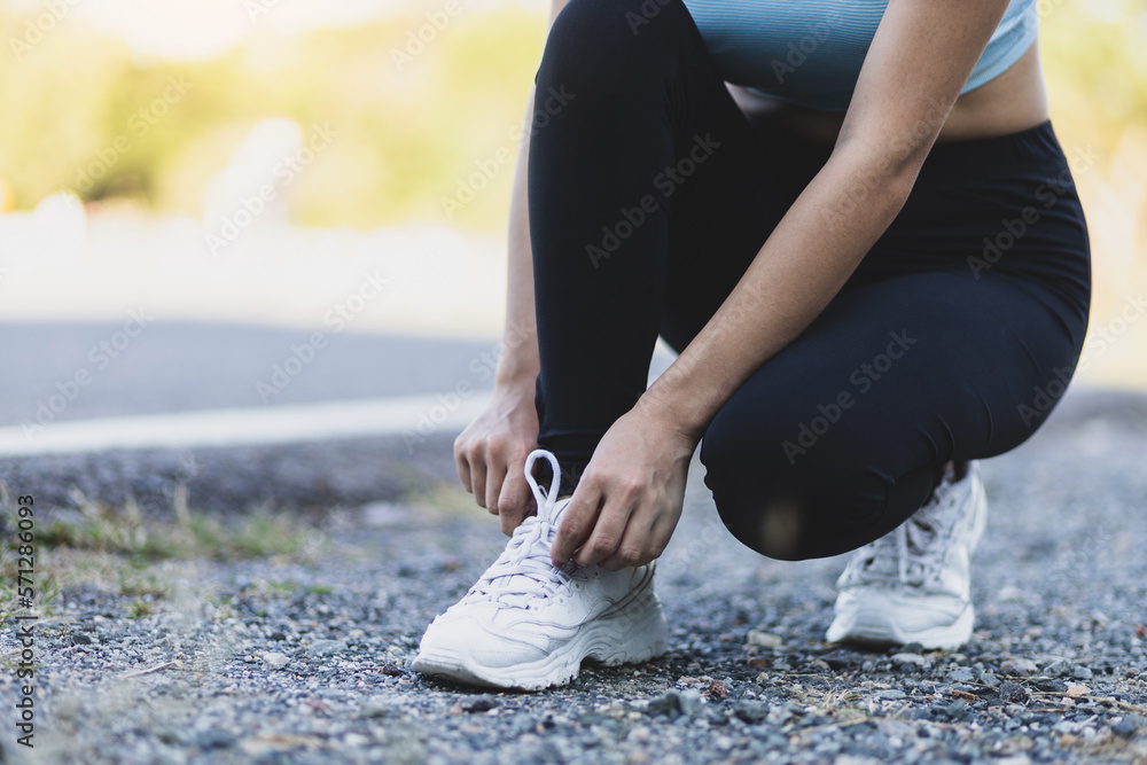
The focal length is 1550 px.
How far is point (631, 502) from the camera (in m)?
1.25
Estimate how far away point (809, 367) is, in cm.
128.5
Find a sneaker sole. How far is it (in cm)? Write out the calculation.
Location: (567, 658)
Endpoints: (411, 668), (668, 629)
Span in the image = √((668 − 411)² + (668 − 629)²) = 260 px
Real span ≈ 22.4 cm
Depth = focal length × real span / span in the image = 1550 × 22.4 / 260 = 133.5 cm
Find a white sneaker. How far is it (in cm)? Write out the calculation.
Location: (543, 613)
Endpoints: (419, 647), (650, 583)
Span in the image = √((650 − 419)² + (647 − 583)²) = 240 px
Real span ≈ 20.1 cm
Depth = focal length × real span / span in the image = 1550 × 20.1 / 240 = 129.8 cm
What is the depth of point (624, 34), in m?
1.33
